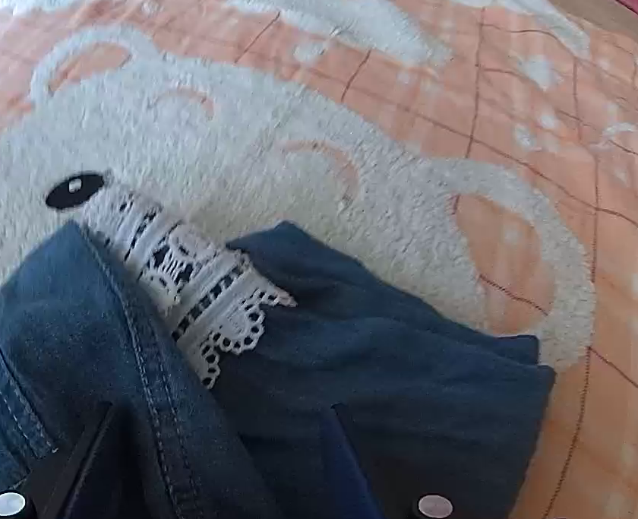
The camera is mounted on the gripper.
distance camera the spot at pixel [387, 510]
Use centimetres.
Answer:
about 7.4 centimetres
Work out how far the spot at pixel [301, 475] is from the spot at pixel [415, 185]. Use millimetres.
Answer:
about 141 millimetres
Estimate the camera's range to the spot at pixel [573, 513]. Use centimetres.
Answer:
about 12.9 centimetres
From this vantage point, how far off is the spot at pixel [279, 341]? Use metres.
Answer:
about 0.136 metres
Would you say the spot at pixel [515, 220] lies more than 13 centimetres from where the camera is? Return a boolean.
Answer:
true
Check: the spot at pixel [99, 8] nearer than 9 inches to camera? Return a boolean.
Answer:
false
